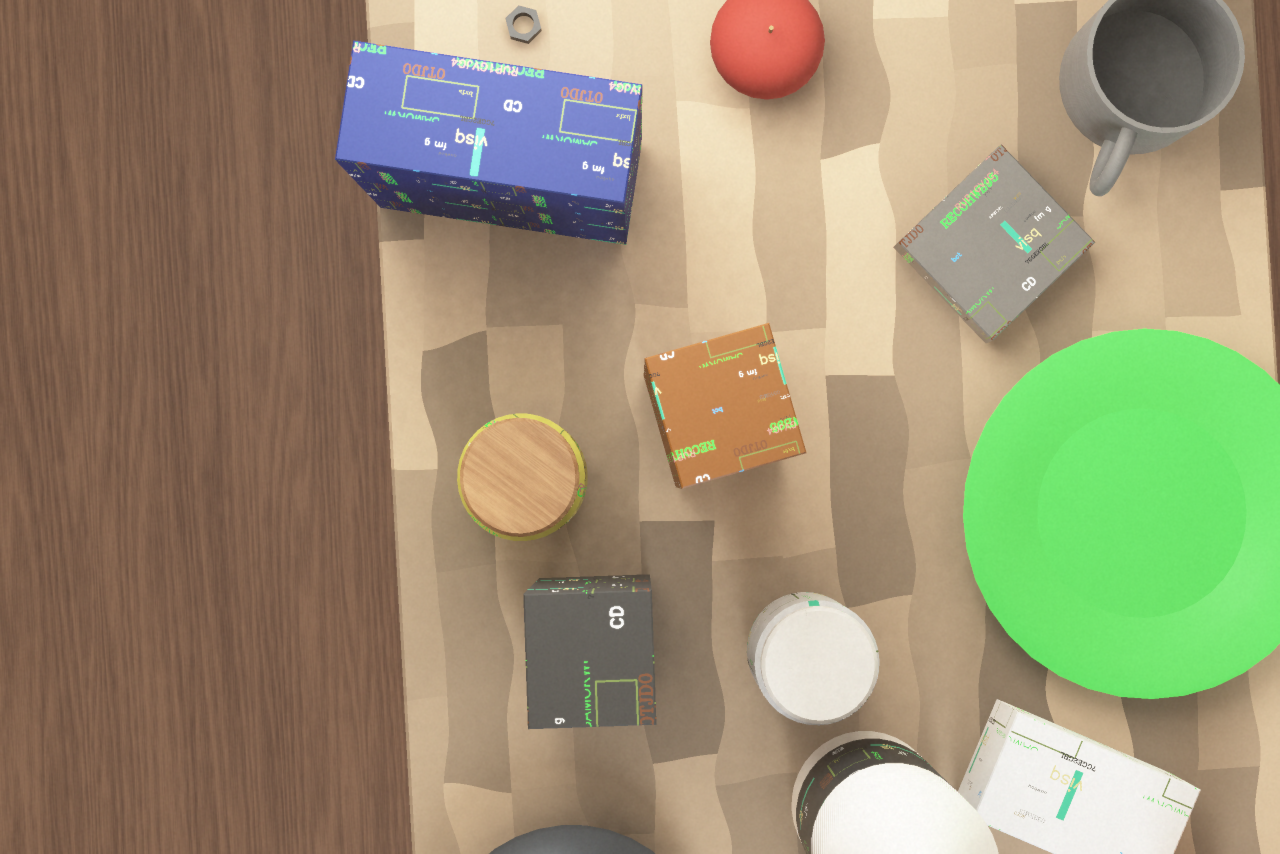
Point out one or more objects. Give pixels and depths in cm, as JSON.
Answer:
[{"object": "box", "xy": [723, 406], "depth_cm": 117.2}, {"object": "mug", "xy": [1148, 76], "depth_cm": 137.6}]

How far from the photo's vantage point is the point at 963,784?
1.361 m

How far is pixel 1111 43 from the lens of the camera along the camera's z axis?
137.6 cm

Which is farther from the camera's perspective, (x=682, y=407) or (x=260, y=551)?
(x=260, y=551)

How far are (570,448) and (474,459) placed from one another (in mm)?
54

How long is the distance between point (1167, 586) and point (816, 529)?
21.2 cm

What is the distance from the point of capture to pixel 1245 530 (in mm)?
1370

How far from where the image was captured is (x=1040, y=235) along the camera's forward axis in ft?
4.425

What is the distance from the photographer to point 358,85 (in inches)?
46.01

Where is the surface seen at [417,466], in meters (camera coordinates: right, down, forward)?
(-0.133, 0.024, 1.374)

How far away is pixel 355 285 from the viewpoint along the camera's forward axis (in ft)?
6.606

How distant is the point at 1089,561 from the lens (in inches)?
53.90

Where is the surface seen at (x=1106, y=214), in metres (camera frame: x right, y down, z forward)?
(0.280, -0.127, 1.378)

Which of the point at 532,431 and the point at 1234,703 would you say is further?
the point at 1234,703

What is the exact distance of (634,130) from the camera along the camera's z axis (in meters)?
1.169

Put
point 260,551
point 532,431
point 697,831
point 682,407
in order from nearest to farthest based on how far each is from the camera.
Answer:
point 682,407, point 532,431, point 697,831, point 260,551

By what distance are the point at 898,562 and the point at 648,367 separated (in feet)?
0.899

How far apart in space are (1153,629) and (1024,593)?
0.081 metres
